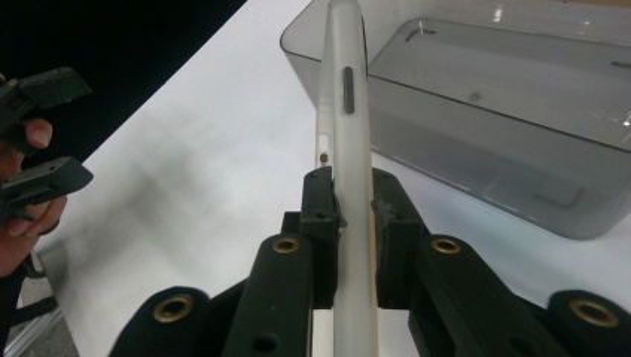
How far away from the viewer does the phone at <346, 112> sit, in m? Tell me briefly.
Somewhere near 0.111m.
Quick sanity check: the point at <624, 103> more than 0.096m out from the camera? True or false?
true
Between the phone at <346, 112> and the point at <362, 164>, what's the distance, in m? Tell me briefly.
Best guess: 0.022m.
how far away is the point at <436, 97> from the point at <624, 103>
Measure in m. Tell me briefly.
About 0.167m apart.
